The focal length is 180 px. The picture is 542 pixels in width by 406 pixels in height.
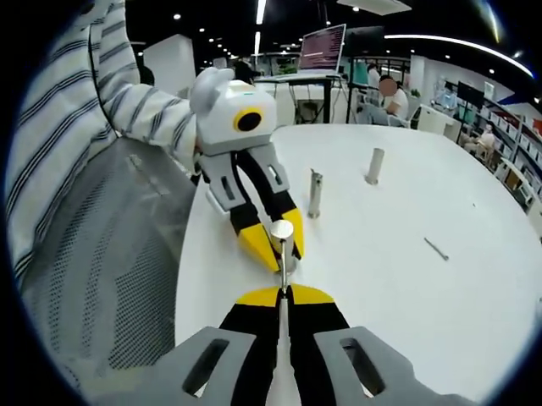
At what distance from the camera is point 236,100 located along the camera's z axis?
12.3 centimetres

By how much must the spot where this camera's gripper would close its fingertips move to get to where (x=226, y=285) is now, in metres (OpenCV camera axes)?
(-0.060, 0.022, 0.047)

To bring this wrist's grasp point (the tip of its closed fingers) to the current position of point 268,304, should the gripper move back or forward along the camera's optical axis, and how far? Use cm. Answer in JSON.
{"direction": "back", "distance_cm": 4.1}

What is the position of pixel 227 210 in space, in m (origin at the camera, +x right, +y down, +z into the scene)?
(-0.046, 0.003, 0.153)

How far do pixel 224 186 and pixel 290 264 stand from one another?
0.097 metres

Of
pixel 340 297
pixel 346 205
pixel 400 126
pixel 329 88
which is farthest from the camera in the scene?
pixel 400 126

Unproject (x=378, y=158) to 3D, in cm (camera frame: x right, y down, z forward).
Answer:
(16.6, -8.1, 26.0)

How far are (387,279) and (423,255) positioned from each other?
74mm

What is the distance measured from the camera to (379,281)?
16.3 cm

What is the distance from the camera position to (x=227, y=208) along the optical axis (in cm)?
15.3

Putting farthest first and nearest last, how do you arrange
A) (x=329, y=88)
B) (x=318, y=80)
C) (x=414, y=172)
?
(x=329, y=88)
(x=318, y=80)
(x=414, y=172)

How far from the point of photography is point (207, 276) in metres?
0.180

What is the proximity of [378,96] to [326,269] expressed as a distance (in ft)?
8.817

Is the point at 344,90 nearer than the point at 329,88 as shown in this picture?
No

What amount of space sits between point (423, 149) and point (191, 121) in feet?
2.157

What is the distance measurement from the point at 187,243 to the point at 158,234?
0.051 m

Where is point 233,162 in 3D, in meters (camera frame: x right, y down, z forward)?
(-0.047, -0.045, 0.175)

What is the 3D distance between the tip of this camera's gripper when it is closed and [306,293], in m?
0.030

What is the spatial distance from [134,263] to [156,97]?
0.243 m

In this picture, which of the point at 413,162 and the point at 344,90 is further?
the point at 344,90

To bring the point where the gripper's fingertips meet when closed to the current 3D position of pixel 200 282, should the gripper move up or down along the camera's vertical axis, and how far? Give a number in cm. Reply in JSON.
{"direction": "down", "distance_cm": 2.3}

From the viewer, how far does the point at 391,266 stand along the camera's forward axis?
17.4 cm

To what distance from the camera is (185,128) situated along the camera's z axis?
0.637 ft

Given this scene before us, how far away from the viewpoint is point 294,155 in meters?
0.382

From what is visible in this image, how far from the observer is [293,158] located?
36.9 cm

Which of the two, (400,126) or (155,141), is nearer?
(155,141)

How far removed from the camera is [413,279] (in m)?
0.155
